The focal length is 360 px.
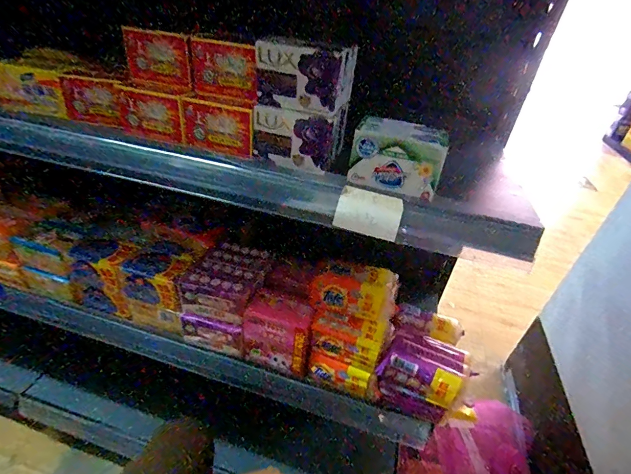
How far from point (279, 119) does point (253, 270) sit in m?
0.322

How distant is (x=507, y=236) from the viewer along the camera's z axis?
1.212 ft

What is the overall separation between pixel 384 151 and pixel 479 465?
0.980 m

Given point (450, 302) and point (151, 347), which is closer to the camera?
point (151, 347)

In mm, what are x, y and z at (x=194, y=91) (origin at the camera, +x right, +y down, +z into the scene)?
(-147, -176, 433)

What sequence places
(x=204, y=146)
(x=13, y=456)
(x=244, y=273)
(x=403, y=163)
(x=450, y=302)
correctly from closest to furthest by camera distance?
1. (x=403, y=163)
2. (x=204, y=146)
3. (x=244, y=273)
4. (x=13, y=456)
5. (x=450, y=302)

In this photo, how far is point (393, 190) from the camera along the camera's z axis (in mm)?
392

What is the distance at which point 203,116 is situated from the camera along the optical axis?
0.423m

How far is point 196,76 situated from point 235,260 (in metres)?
0.313

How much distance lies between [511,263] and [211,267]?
165.7 cm

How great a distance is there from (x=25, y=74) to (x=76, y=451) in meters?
0.837

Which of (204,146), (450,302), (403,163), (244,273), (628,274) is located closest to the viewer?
(403,163)

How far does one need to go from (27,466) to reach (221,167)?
0.964m

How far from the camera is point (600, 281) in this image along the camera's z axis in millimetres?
876

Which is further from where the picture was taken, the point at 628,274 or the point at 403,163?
the point at 628,274

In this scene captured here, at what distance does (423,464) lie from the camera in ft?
3.179

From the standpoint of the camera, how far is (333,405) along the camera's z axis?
0.608 m

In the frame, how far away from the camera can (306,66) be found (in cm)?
36.3

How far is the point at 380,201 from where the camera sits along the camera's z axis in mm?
381

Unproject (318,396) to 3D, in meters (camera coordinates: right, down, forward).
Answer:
(0.005, 0.273, 0.612)

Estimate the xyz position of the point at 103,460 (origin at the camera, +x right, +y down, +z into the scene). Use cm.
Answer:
(-49.2, 52.0, 83.2)

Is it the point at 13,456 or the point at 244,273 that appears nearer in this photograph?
the point at 244,273

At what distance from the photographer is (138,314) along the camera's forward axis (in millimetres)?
661
